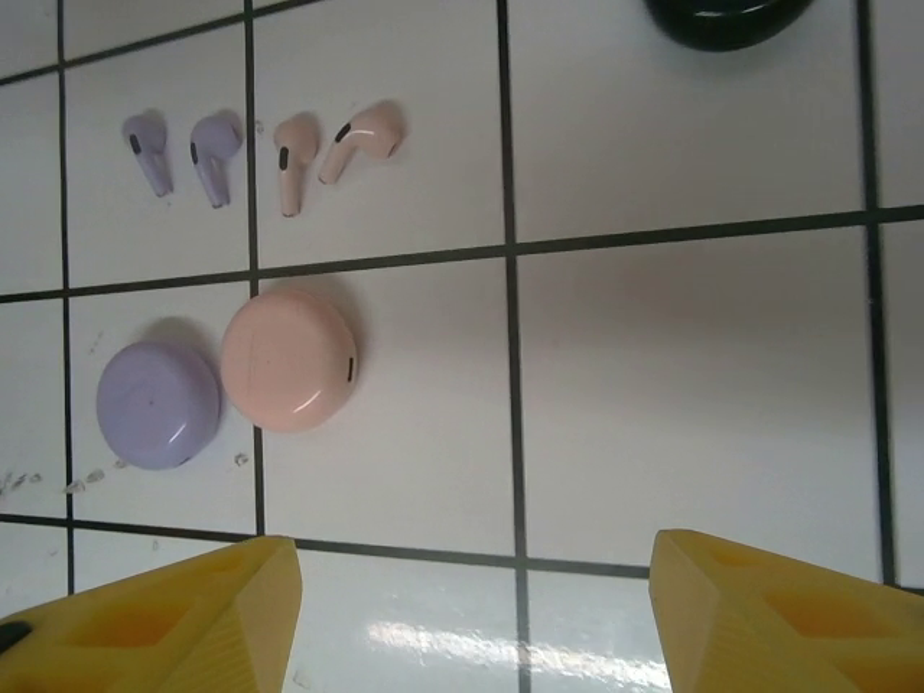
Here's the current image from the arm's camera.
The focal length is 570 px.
Would the lilac disc be cut away before the middle if you cropped the photo bit by bit from its left side? Format: JSON
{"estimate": "yes"}
Pushed sideways the short way to the frame's border, which border does the pale pink round case at (286, 347) hit, left or right? Format: JSON
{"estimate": "left"}
If the goal is to get the pale pink round case at (286, 347) farther from the photo's vertical midline, should I tap its right or left side? Format: JSON
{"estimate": "right"}
To come at the lilac disc from its side facing the gripper, should you approach it from its left or right, in the camera's view? Format: JSON
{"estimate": "right"}
